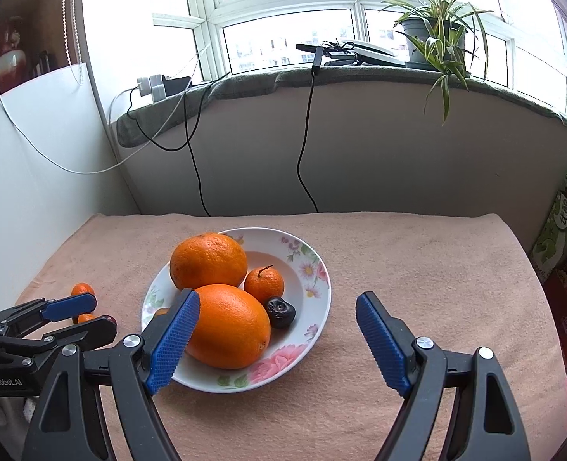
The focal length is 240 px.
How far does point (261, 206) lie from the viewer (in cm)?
49.4

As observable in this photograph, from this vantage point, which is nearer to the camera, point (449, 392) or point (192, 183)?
point (449, 392)

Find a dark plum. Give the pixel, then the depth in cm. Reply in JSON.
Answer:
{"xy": [281, 312], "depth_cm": 18.2}

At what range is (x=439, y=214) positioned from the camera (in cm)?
42.6

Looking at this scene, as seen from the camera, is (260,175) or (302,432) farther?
(260,175)

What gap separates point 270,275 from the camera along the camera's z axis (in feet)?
0.680

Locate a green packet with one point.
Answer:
(564,218)

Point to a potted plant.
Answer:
(436,32)

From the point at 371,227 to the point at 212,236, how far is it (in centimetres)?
19.2

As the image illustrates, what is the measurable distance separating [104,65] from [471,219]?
855 mm

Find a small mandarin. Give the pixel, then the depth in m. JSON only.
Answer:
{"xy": [264, 285], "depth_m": 0.201}

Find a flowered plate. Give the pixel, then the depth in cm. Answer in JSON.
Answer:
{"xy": [319, 295], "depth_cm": 19.0}

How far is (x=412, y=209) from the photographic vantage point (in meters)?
0.434

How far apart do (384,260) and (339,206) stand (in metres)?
0.234

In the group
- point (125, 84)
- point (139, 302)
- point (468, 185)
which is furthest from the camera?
point (125, 84)

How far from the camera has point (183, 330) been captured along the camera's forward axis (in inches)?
3.56

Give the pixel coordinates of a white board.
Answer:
(23,160)

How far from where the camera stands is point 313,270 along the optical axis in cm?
21.3

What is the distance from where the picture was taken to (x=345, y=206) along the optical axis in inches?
18.08

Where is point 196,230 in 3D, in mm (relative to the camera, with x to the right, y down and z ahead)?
(-127, 0, 336)

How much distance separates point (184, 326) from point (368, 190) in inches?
16.21

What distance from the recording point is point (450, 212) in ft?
1.372

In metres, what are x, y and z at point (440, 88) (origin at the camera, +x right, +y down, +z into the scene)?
(0.269, -0.240, 0.286)
